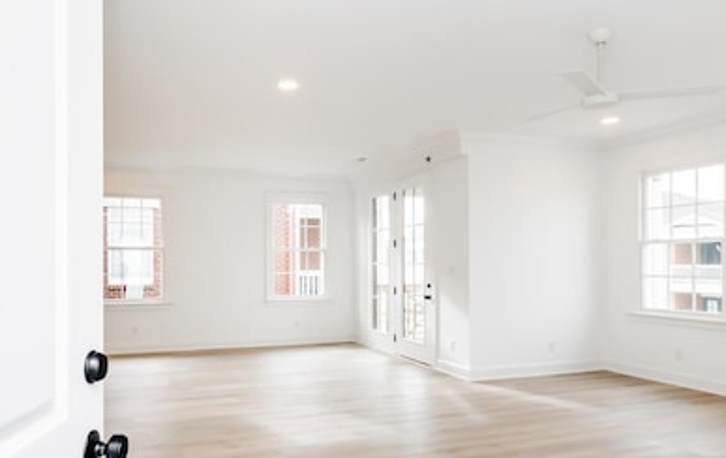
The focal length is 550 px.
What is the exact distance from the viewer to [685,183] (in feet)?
19.3

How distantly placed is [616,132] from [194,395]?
502 cm

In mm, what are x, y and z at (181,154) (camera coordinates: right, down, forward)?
(-2291, -910, 6801)

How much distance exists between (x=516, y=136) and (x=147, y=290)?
515 cm

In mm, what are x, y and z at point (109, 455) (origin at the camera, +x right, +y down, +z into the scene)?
(-417, 372, 835)

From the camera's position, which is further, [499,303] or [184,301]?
[184,301]

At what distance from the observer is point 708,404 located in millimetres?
4913

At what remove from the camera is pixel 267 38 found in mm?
3463

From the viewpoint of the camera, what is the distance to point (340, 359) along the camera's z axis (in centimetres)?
698

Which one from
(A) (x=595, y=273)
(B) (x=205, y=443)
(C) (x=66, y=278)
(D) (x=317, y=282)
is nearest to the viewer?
(C) (x=66, y=278)

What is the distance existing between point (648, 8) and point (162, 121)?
397 centimetres

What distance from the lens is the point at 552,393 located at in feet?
17.2

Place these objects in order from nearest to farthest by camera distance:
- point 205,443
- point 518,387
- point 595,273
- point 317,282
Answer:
1. point 205,443
2. point 518,387
3. point 595,273
4. point 317,282

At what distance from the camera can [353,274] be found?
344 inches

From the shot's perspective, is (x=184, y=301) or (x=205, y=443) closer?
(x=205, y=443)

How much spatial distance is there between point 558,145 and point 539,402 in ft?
9.56

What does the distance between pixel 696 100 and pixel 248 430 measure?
454 centimetres

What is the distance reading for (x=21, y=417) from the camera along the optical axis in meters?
0.64

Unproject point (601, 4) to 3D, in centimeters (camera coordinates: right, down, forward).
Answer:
(126, -118, 324)

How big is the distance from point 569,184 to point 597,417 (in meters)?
2.86

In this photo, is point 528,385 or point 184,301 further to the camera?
point 184,301

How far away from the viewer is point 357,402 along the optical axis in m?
4.73

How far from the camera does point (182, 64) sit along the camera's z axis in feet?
12.6
